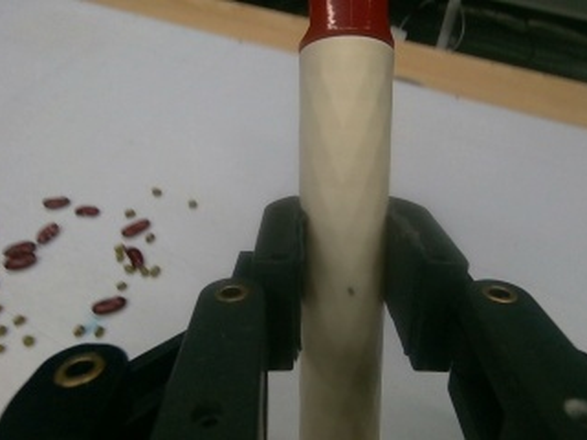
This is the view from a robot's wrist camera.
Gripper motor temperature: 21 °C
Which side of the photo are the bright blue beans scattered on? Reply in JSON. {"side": "left", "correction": "the larger beans are dark red, not bright blue"}
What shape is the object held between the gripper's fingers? It is a long, straight cylinder, like a rod.
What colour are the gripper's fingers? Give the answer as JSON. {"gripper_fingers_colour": "black"}
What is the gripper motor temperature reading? 21 °C
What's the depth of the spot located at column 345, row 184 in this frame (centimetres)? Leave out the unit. 8.8
